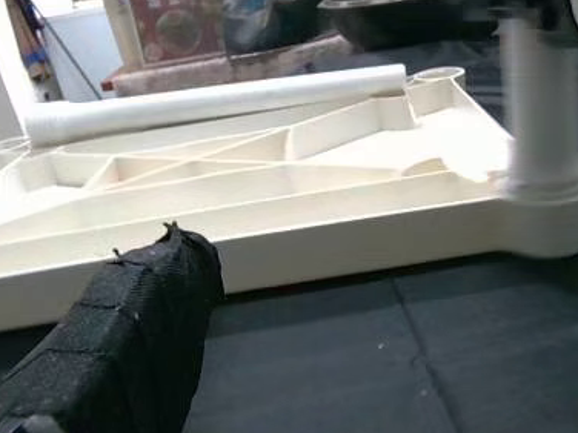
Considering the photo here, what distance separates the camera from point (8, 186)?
569 millimetres

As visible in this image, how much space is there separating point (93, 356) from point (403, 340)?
0.24 meters

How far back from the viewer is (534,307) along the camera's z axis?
0.956ft

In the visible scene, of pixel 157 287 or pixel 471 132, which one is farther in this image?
pixel 471 132

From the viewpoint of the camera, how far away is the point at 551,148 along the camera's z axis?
302 millimetres

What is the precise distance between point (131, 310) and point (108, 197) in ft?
1.21

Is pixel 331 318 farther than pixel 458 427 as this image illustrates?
Yes

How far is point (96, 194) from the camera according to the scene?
43.7cm

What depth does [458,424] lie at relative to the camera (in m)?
0.24

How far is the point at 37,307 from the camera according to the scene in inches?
14.10

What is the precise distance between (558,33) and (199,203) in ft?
0.84

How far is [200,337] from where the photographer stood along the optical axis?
0.326 feet

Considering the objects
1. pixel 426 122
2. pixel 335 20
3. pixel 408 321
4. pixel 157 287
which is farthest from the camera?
pixel 335 20

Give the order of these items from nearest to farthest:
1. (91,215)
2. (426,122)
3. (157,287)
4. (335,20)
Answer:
(157,287)
(91,215)
(426,122)
(335,20)

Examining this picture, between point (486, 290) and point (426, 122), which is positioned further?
point (426, 122)

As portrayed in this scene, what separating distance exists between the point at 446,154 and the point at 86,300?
0.41 metres

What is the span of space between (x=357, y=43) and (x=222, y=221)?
0.74 metres

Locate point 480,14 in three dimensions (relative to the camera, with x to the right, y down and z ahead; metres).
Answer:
(0.095, -0.101, 0.295)

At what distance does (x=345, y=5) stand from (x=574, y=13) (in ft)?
2.51

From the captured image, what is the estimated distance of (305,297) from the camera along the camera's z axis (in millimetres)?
341

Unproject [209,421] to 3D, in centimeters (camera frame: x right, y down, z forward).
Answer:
(-3.2, 8.5, 27.1)

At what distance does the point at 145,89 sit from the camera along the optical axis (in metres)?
1.25

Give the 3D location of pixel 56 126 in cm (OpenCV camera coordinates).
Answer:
(-21.6, -8.6, 61.2)
